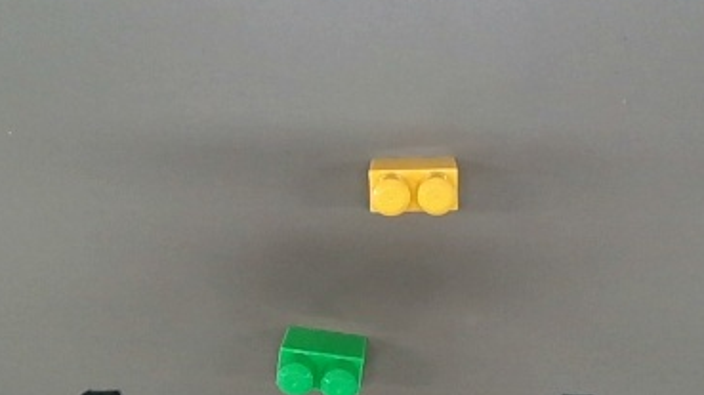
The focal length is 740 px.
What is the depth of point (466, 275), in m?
0.565
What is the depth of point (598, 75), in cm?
53.6
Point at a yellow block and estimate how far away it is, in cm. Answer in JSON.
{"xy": [405, 186], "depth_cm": 51.4}
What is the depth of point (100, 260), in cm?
56.6
